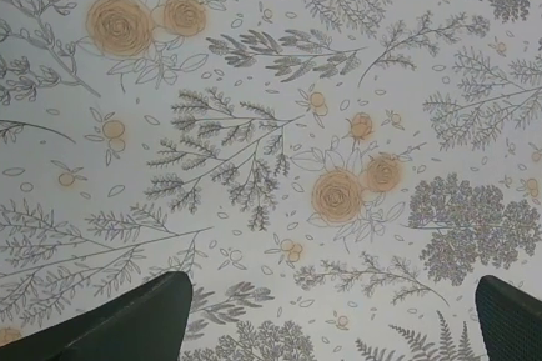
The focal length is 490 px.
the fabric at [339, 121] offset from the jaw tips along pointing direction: 8.2in
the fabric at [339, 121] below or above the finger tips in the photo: above
